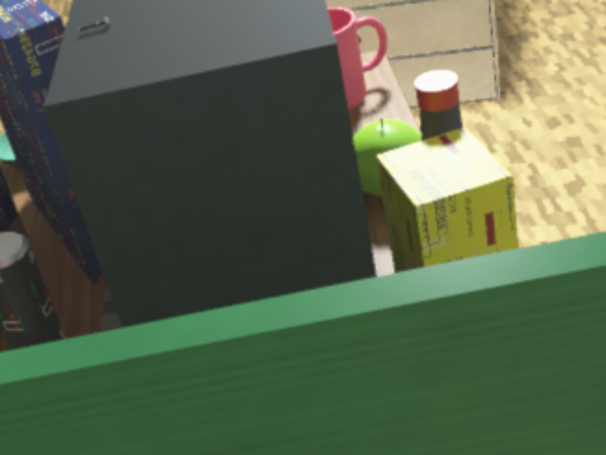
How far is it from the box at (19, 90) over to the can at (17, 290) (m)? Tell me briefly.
Roughly 0.186 m.
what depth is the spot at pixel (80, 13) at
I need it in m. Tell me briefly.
About 0.713 m from the camera.
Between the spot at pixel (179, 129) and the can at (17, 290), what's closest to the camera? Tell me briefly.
The spot at pixel (179, 129), I think.
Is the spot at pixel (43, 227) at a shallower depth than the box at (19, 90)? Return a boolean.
False
